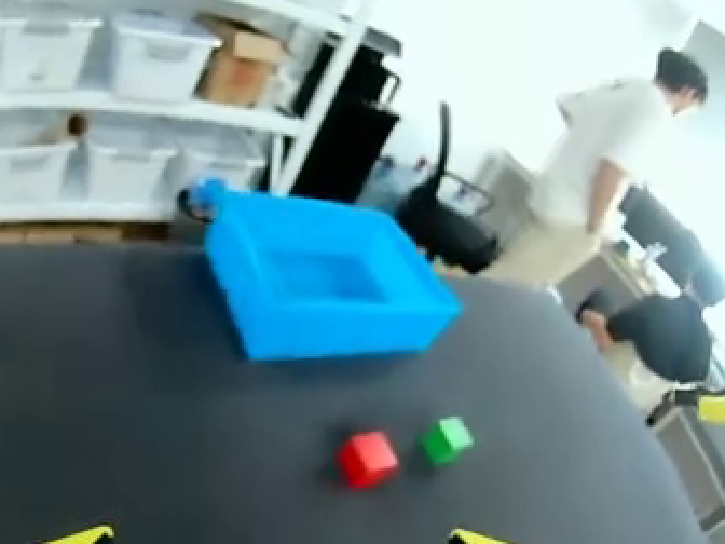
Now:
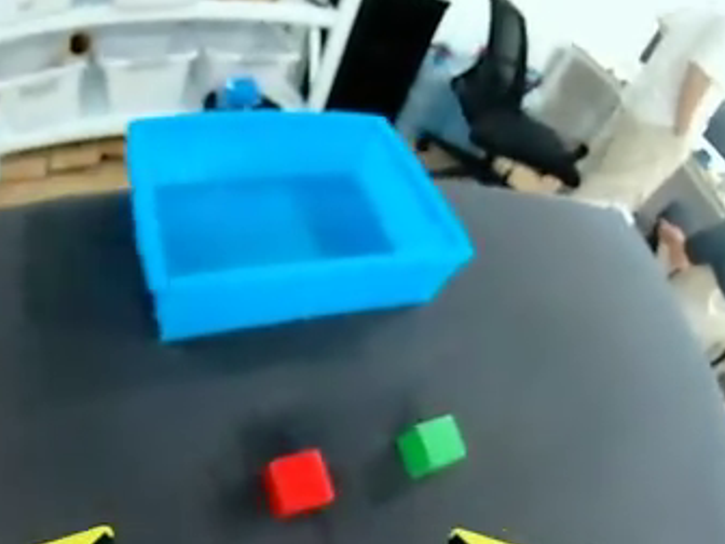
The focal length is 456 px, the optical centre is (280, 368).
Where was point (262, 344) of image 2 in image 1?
[318, 366]
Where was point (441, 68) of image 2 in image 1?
[386, 178]
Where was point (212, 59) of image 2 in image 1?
[189, 158]
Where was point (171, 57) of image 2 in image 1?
[153, 152]
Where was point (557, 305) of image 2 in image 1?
[510, 356]
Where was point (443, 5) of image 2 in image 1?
[393, 119]
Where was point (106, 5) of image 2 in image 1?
[106, 92]
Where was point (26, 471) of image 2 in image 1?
[148, 444]
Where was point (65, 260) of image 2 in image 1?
[155, 290]
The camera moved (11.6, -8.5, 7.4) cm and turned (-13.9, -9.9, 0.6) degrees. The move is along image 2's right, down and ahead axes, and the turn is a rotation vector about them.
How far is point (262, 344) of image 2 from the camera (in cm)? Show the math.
Match in image 1: (318, 366)
Lens distortion: small
Without the rotation = (318, 366) rotated by (13.9, 9.9, -0.6) degrees = (402, 250)
Shift in x = 402 - 262 = 140 px
Pixels from centre = 402 - 280 = 122 px
Depth = (focal length * move right - pixels from centre * move ahead) / shift = (456 * 11.6 - 122 * 7.4) / 140 = (5289.6 - 902.8) / 140 = 4386.8 / 140 = 31.3 cm
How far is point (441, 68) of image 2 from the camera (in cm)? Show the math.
Match in image 1: (386, 178)
Lens distortion: too large to triangulate
Estimated depth: about 151.2 cm
